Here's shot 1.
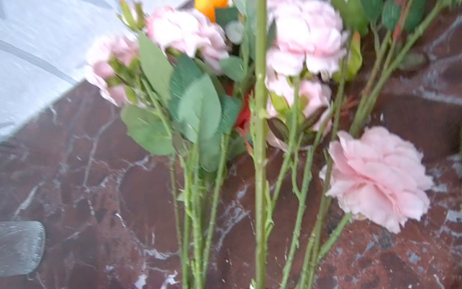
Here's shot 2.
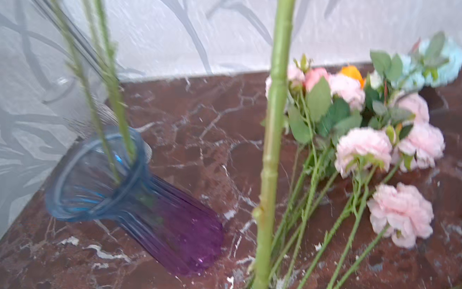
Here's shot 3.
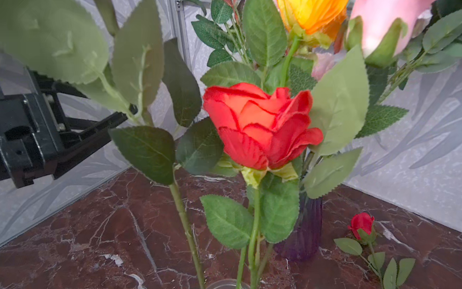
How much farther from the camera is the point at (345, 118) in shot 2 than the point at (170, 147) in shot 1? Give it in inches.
4.1 in

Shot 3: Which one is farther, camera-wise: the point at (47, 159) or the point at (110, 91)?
the point at (47, 159)

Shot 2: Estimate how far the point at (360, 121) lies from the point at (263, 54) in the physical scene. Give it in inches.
14.2 in

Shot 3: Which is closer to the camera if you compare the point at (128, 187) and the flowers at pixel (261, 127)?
the flowers at pixel (261, 127)

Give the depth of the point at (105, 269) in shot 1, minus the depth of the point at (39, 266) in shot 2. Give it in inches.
-6.1 in

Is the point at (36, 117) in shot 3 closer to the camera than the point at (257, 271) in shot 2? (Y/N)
N

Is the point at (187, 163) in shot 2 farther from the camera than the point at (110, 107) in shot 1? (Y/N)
Y

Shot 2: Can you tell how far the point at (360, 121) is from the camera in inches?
13.3 in

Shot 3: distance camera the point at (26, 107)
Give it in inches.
7.4 in

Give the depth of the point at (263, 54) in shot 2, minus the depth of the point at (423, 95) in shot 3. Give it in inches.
6.5 in

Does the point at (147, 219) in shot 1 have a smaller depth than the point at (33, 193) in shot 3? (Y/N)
Y

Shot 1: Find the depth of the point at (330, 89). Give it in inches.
9.0 in

